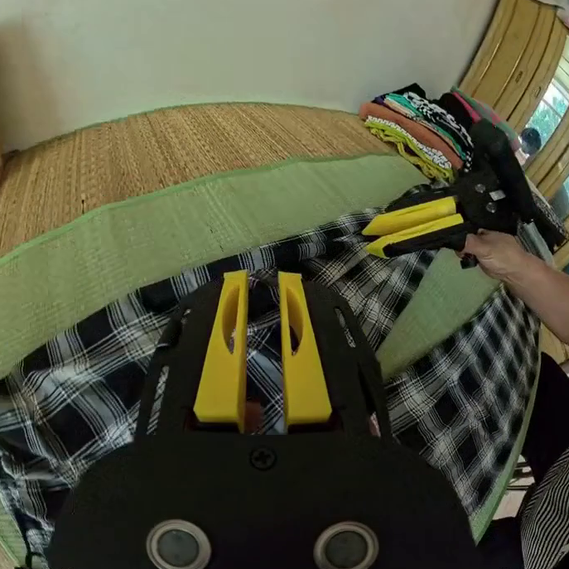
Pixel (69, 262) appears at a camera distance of 8.8 inches.
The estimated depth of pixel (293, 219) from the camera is 14.3 inches.
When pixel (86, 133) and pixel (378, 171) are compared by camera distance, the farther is pixel (378, 171).
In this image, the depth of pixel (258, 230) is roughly 13.1 inches.
